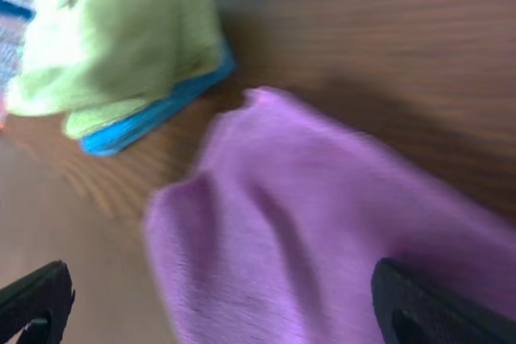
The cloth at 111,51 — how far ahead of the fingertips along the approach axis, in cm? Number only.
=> 13.4
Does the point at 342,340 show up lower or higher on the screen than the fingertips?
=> lower
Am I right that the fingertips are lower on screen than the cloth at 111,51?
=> yes
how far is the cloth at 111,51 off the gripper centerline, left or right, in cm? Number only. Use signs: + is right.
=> -6.6
